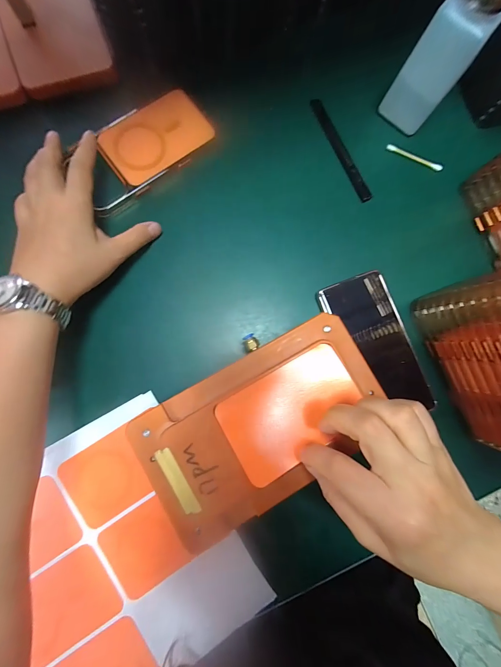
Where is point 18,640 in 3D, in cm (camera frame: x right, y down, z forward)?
(-13.5, 17.9, 16.3)

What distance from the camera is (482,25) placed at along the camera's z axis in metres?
0.241

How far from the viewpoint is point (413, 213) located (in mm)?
361

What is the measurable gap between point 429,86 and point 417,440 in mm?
355

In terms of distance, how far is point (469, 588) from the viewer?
164 mm

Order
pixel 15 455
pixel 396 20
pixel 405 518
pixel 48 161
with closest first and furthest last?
pixel 405 518
pixel 15 455
pixel 48 161
pixel 396 20

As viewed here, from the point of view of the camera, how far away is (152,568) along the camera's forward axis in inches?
10.38

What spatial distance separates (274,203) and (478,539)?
1.476 ft

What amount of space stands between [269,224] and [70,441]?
0.405 m

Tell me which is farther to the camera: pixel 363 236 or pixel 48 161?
pixel 363 236

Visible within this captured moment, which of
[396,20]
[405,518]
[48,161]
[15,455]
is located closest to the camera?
[405,518]

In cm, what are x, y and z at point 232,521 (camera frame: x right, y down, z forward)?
(-1.4, 14.9, 22.1)

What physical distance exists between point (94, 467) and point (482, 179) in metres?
0.508

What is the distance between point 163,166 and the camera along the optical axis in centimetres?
30.6

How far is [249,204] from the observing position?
0.453 meters

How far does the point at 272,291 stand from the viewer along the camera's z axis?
0.500 metres

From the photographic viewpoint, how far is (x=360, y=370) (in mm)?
237

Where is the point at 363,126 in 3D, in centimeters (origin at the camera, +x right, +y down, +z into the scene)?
(15.0, -27.6, 37.4)

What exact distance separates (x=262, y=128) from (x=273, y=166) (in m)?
0.052

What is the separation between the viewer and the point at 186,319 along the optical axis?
461 mm

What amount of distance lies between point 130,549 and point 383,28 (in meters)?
0.628

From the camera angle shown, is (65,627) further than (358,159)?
No

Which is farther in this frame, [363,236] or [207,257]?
[207,257]
